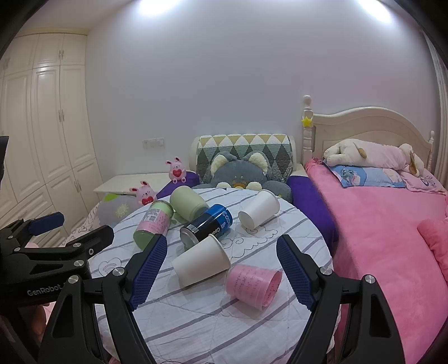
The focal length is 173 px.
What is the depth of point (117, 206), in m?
1.078
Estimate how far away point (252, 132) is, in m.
1.190
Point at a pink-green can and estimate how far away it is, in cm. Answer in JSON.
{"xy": [154, 224], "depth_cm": 34.0}
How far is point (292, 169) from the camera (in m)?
1.038
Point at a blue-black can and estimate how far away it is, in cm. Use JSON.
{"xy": [209, 224], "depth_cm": 33.7}
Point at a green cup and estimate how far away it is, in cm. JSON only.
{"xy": [188, 203], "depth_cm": 41.2}
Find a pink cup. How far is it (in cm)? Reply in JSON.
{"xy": [253, 284], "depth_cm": 20.2}
